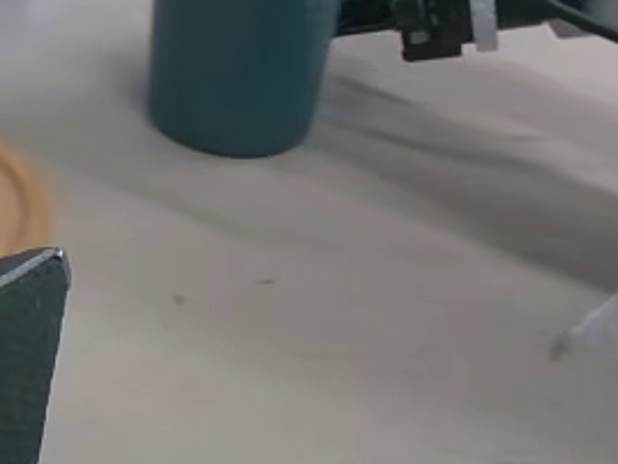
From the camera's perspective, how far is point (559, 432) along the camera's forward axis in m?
0.275

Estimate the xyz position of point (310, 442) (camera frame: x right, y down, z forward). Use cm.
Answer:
(0.0, 5.9, 25.5)

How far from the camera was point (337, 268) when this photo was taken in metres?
0.323

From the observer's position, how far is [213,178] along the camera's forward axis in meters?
0.358

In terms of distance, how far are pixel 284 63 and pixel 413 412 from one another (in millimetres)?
149

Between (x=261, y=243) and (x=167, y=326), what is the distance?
5.8cm

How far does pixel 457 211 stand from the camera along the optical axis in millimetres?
369

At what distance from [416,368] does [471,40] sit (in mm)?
169

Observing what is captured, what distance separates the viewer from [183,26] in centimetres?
34.9

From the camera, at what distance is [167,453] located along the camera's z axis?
24.1 cm

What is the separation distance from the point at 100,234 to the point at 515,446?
0.508 ft

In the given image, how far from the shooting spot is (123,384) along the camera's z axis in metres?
0.259

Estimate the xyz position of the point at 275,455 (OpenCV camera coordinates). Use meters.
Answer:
(-0.009, 0.061, 0.247)

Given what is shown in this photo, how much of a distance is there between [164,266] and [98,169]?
0.063 m

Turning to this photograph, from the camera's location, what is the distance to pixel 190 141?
1.220ft

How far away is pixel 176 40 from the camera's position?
0.353 m

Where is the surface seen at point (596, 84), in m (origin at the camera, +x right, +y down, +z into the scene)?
(0.160, -0.083, 0.507)
